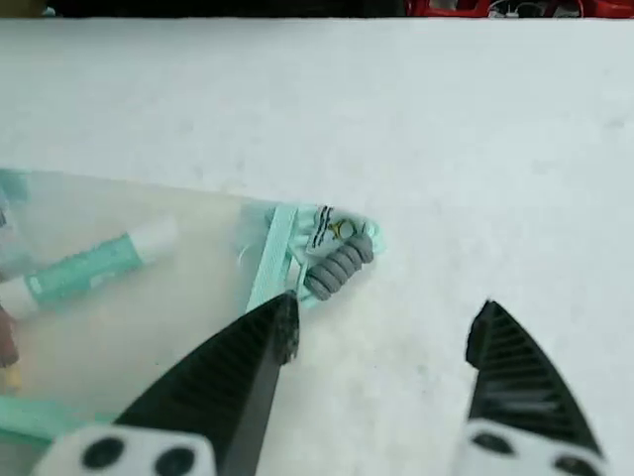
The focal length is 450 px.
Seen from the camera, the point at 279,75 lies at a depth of 0.354 metres.
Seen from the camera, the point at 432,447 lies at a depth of 0.192 metres.
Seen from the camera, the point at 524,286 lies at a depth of 0.242 metres.
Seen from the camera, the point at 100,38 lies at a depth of 0.385 metres.
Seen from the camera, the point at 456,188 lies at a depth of 0.284 metres.
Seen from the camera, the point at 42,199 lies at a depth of 0.272 metres.
